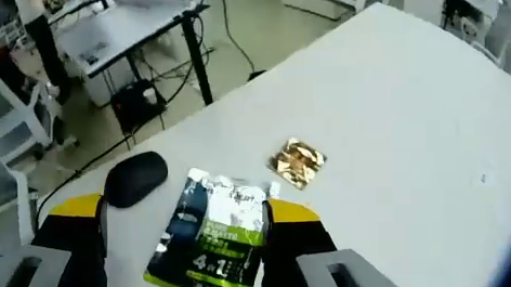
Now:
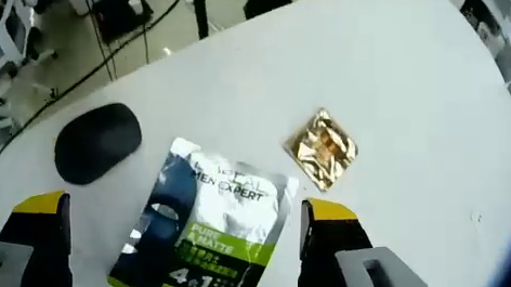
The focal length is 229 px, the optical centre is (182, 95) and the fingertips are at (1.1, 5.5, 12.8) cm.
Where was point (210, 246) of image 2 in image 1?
[221, 235]
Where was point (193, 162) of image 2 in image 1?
[204, 183]
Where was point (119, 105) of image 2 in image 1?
[150, 152]
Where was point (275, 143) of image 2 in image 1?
[260, 163]
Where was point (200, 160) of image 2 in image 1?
[209, 181]
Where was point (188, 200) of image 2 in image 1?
[203, 208]
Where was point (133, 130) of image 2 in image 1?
[161, 166]
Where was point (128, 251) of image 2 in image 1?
[160, 250]
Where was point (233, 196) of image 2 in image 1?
[233, 201]
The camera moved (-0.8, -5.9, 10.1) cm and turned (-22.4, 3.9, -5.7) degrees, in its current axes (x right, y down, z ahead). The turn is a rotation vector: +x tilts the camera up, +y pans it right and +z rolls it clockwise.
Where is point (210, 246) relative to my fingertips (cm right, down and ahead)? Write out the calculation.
Match in image 1: (221, 235)
Lens distortion: significant, but it mostly cancels in the depth
With the camera's turn undone = (221, 235) rotated by (22.4, -3.9, 5.7) degrees = (193, 133)
Disparity in y = 133 - 246 = -113 px
Pixels from centre = 133 - 95 = 38 px
Depth = (focal length * move down - pixels from centre * move ahead) / disparity = (229 * (-5.9) - 38 * 10.1) / (-113) = (-1351.1 - 383.8) / (-113) = -1734.9 / (-113) = 15.4 cm
Right of the camera ~ 2.2 cm
Down from the camera ~ 12.1 cm
From the fingertips = (right, down, depth) - fingertips = (2.2, 12.1, 15.4) - (1.1, 5.5, 12.8) = (1.1, 6.6, 2.6) cm
Between the fingers? no
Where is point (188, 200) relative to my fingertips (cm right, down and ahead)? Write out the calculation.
Match in image 1: (203, 208)
Lens distortion: significant, but it mostly cancels in the depth
With the camera's turn undone = (203, 208) rotated by (22.4, -3.9, 5.7) degrees = (180, 111)
Disparity in y = 111 - 200 = -89 px
Pixels from centre = 111 - 95 = 16 px
Depth = (focal length * move down - pixels from centre * move ahead) / disparity = (229 * (-5.9) - 16 * 10.1) / (-89) = (-1351.1 - 161.6) / (-89) = -1512.7 / (-89) = 17.0 cm
Right of the camera ~ 0.5 cm
Down from the camera ~ 8.5 cm
From the fingertips = (right, down, depth) - fingertips = (0.5, 8.5, 17.0) - (1.1, 5.5, 12.8) = (-0.6, 3.0, 4.2) cm
Between the fingers? no
